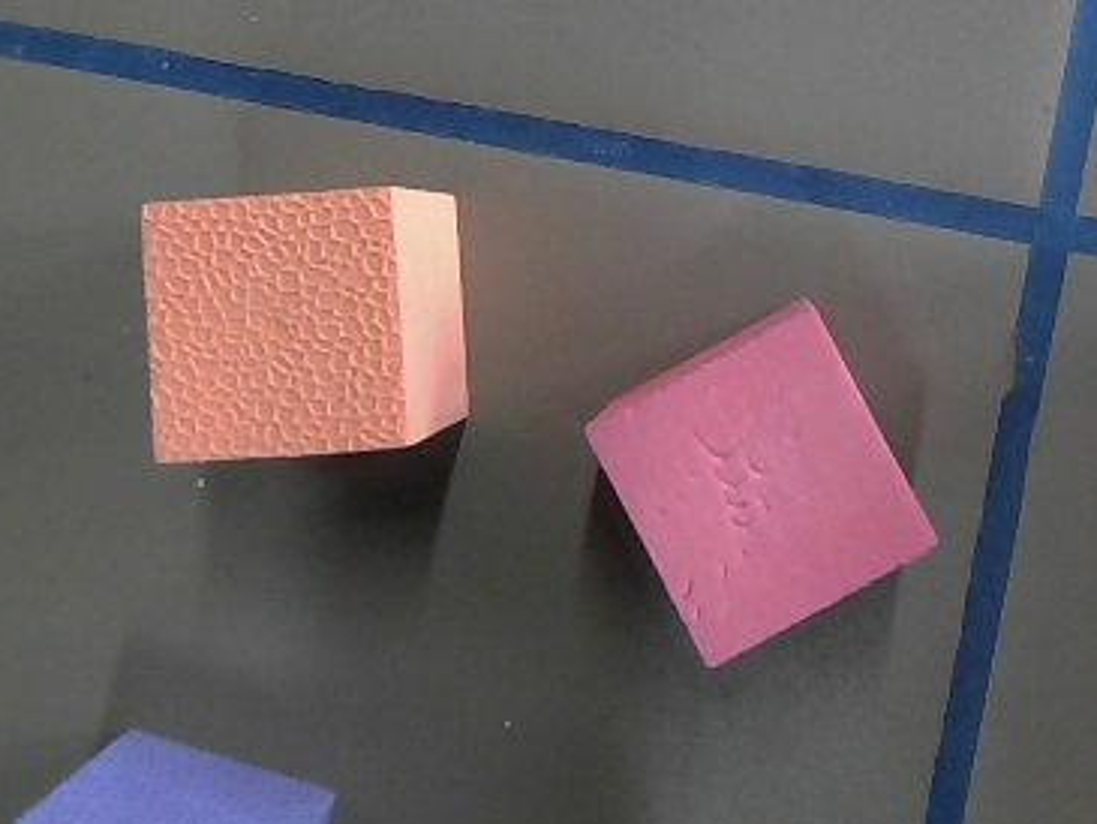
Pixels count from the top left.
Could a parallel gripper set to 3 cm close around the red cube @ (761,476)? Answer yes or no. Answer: No
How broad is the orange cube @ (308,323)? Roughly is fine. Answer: 8 cm
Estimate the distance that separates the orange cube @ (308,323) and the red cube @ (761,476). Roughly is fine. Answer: 11 cm
